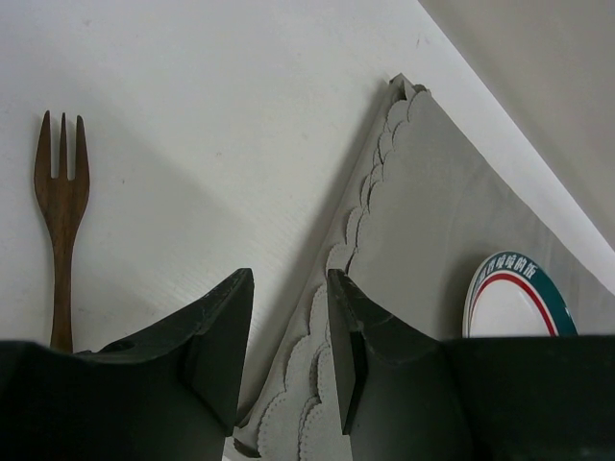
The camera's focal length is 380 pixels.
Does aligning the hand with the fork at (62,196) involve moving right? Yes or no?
no
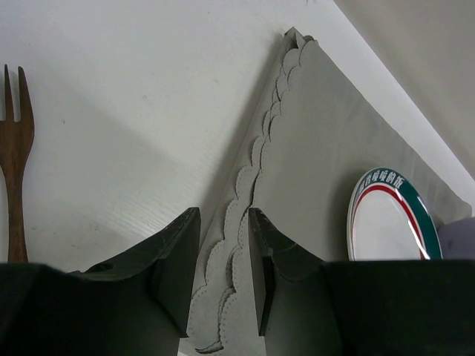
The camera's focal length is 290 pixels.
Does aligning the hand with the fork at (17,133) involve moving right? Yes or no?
no
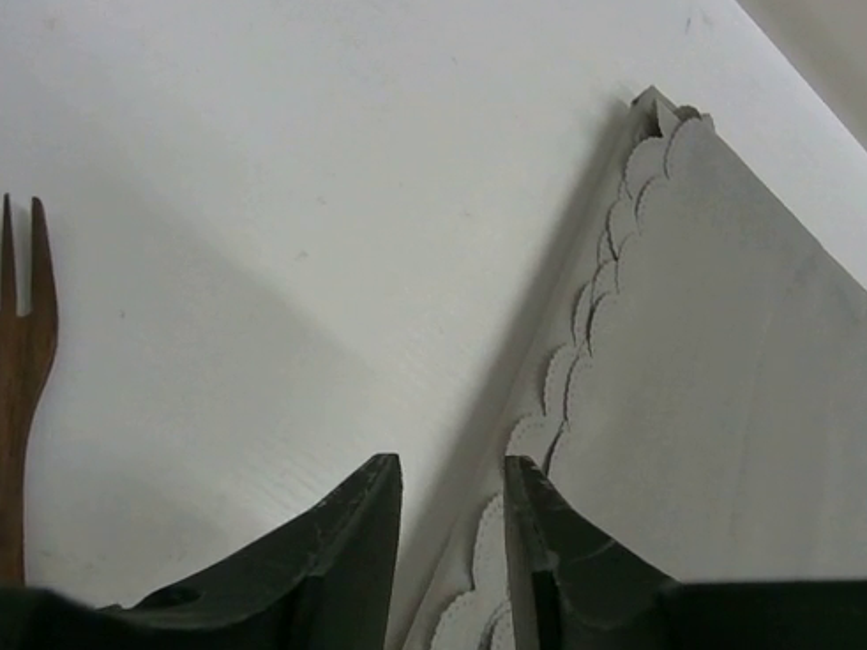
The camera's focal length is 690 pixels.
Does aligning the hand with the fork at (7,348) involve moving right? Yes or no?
no
